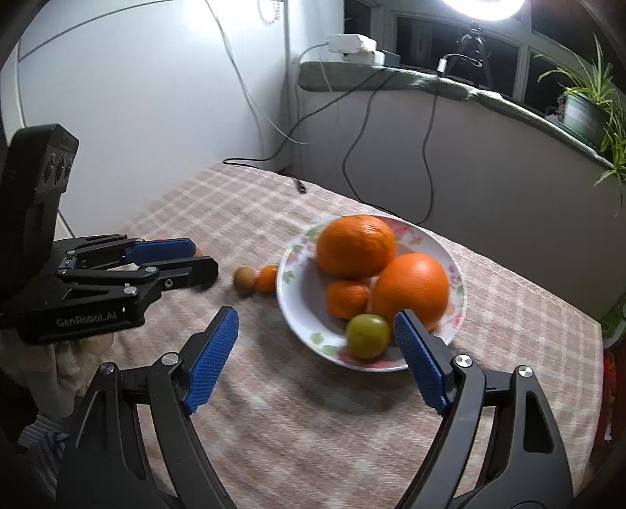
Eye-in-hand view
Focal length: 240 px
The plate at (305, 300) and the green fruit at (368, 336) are 74 millimeters apart.
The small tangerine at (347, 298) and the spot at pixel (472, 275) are 175 millimeters apart.
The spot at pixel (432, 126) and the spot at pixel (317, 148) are 325 millimeters apart.
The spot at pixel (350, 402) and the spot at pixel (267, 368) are 75 millimeters apart.
